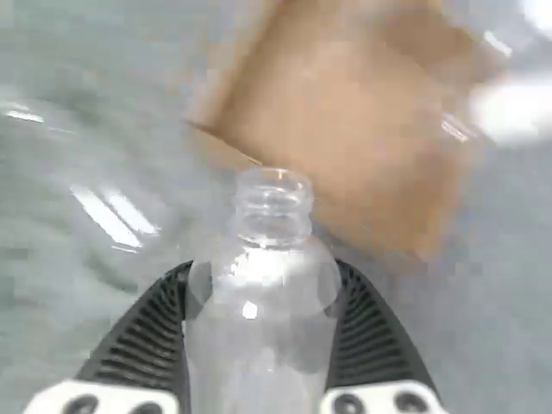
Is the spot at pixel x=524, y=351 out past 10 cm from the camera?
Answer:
yes
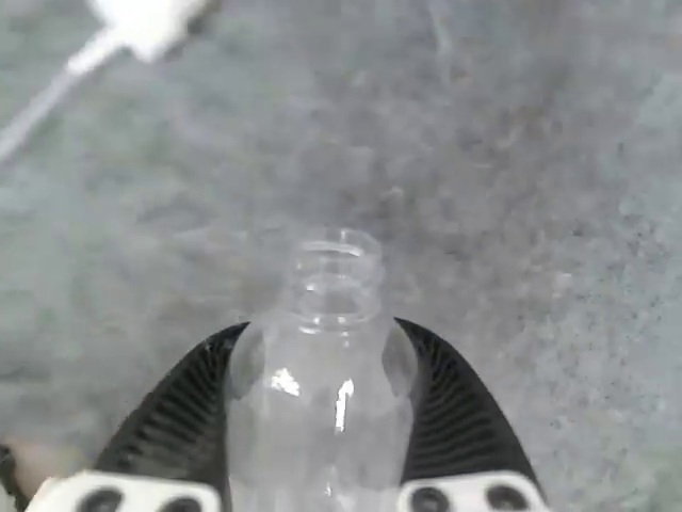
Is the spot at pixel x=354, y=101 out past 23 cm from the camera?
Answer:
no
